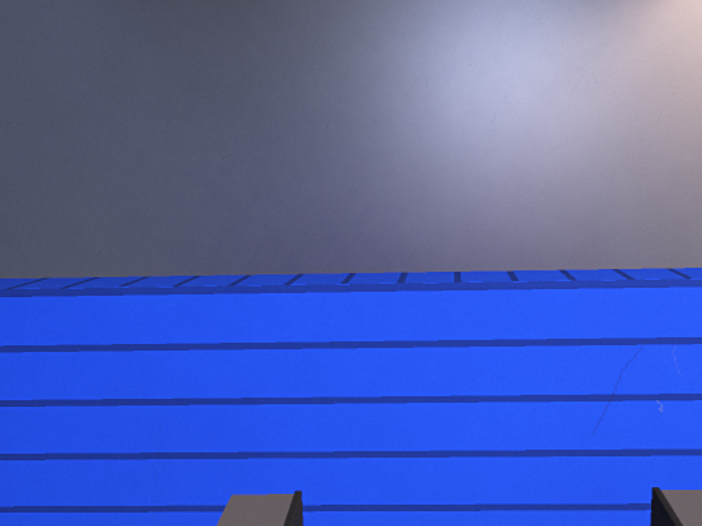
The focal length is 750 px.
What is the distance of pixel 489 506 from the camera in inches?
10.15

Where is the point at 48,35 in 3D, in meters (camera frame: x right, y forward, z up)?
(-0.348, 0.905, 0.265)

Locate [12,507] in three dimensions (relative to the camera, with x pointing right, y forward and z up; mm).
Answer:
(-119, 280, -87)

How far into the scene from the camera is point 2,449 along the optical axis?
0.912 feet

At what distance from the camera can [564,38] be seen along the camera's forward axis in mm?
828

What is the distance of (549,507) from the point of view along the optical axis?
0.26 m

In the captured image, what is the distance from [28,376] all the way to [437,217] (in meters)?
0.64

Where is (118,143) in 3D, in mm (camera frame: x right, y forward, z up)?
(-271, 911, 141)

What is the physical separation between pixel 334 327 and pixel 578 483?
10.0cm

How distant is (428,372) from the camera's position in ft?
0.83

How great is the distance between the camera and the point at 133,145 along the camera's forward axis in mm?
909

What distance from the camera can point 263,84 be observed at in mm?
880

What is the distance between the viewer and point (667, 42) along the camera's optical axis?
813mm

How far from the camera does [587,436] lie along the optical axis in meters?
0.25
